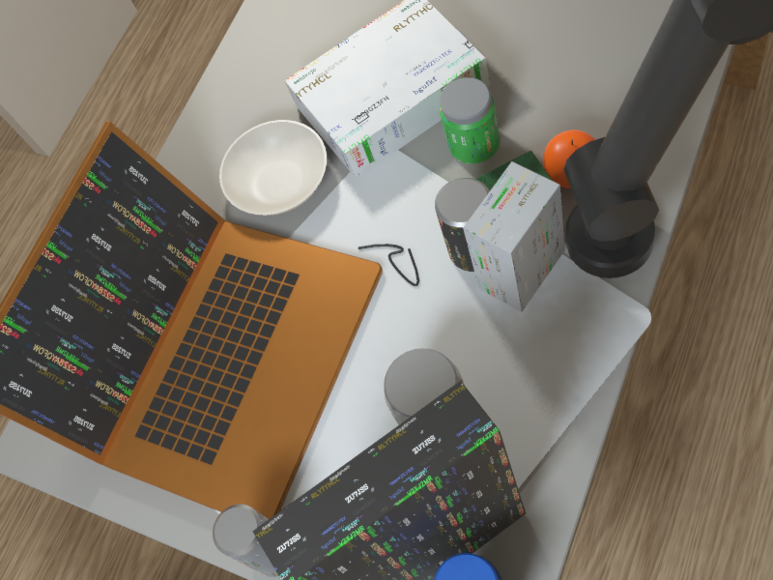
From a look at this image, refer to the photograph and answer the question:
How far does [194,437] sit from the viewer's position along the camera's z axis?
1154mm

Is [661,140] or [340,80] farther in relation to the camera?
[340,80]

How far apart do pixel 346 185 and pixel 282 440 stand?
1.183 ft

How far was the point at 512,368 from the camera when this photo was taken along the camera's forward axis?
1.12 metres

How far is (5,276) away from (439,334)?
145.7 cm

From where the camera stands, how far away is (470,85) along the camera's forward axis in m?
1.19

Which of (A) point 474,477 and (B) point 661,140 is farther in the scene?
(B) point 661,140

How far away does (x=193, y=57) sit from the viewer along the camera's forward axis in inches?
95.74

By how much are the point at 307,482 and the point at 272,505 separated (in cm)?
4.7

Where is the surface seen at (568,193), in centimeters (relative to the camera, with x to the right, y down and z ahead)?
(23.1, -12.2, 121.2)

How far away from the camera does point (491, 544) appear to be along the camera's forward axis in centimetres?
104.4

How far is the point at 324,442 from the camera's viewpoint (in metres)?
1.13

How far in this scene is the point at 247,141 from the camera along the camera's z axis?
1.31m

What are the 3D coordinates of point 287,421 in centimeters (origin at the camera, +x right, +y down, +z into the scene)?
(-11.8, 15.7, 113.9)

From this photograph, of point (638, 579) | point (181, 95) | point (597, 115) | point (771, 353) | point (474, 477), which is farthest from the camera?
point (181, 95)

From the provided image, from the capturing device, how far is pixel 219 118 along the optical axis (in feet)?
4.53

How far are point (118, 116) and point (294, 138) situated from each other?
4.050ft
